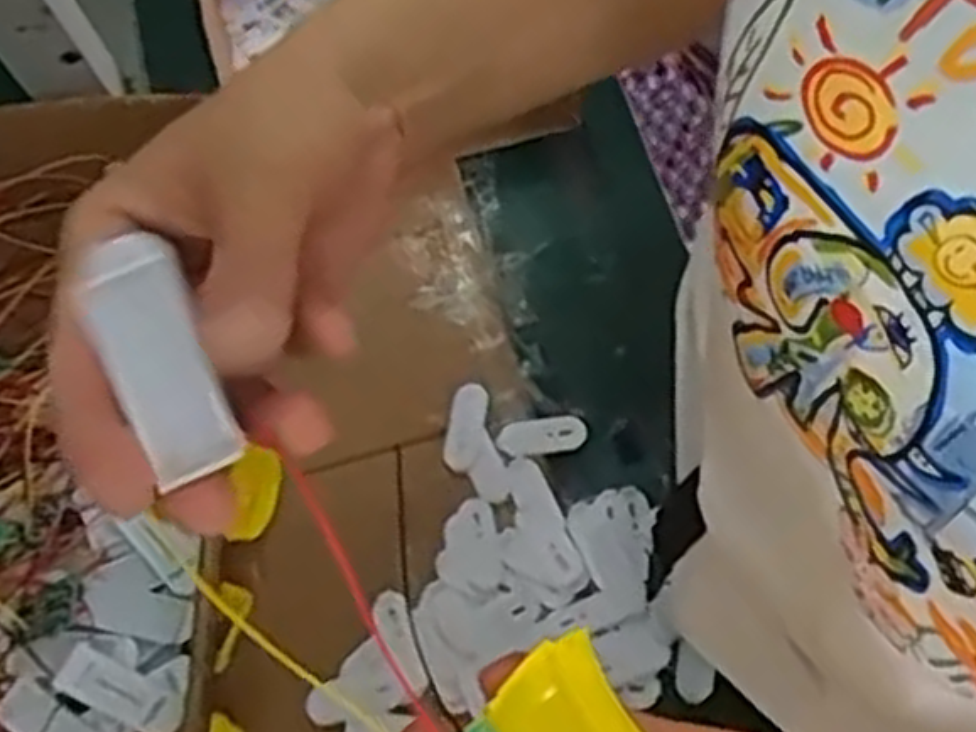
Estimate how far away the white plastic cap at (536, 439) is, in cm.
64.8
